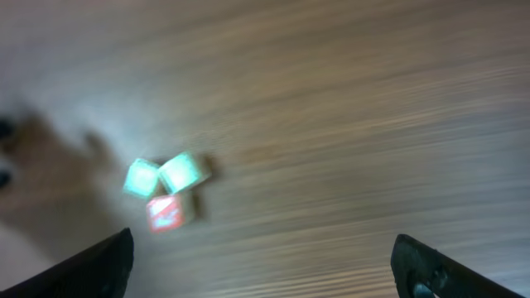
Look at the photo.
Q1. Would you mind estimating how wide the cube at column 142, row 175 is (mm)? Roughly is fine. Reply in plain English.
A1. Something like 31 mm.

Q2. From the camera, how far is the cube at column 142, row 175 (mm)? Roughly is fine. Reply in plain English.
A2. Looks like 258 mm.

